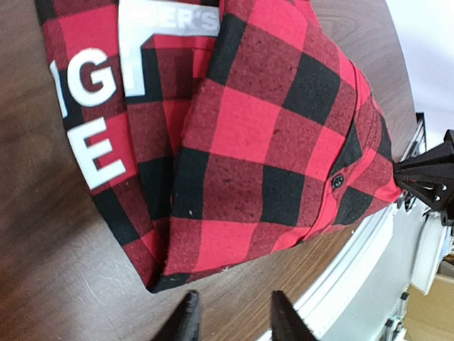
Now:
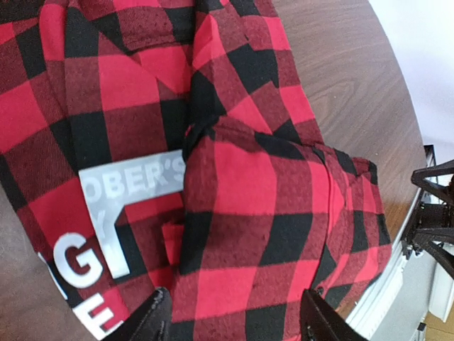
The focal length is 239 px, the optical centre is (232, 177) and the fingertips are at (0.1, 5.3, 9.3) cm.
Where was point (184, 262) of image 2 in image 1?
[213, 62]
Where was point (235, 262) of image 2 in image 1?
[260, 90]
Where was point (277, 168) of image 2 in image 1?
[308, 20]
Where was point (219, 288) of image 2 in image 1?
[241, 118]
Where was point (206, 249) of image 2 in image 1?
[235, 62]
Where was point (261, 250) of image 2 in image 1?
[287, 84]
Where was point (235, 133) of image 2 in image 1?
out of view
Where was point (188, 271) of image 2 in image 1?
[214, 78]
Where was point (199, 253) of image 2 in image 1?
[229, 60]
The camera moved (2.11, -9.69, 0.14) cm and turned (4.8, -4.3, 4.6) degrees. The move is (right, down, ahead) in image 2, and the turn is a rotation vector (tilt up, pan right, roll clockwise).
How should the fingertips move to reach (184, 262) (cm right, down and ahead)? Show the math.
Match in image 1: (213, 62)
Lens distortion: noticeable, but triangulation still works here
Without the rotation = (213, 62) rotated by (-4.8, 4.3, -4.6) degrees = (223, 87)
Parallax in y = 87 - 262 = -175 px
Pixels from centre = 87 - 177 = -90 px
Depth = (focal length · move down - pixels from centre · move ahead) / parallax = (239 · (-9.69) - (-90) · 0.14) / (-175) = (-2315.91 - (-12.6)) / (-175) = -2303.31 / (-175) = 13.2 cm
Right of the camera ≈ -2.9 cm
Down from the camera ≈ 5.0 cm
Offset = (right, down, depth) - fingertips = (-2.9, 5.0, 13.2) - (0.1, 5.3, 9.3) = (-3.0, -0.3, 3.9) cm
Is that point where the fingertips would close? no
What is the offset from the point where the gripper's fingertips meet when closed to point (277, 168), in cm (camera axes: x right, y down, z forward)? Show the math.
Match in image 1: (308, 20)
Lens distortion: too large to triangulate
Depth ≈ 14.6 cm
Right of the camera = (x - centre x) · depth / focal length = (277 - 232) · 14.6 / 239 = 2.7 cm
Down from the camera = (y - centre y) · depth / focal length = (168 - 177) · 14.6 / 239 = -0.5 cm
Offset = (right, down, depth) - fingertips = (2.7, -0.5, 14.6) - (0.1, 5.3, 9.3) = (2.6, -5.8, 5.3) cm
Is that point where the fingertips would close? no
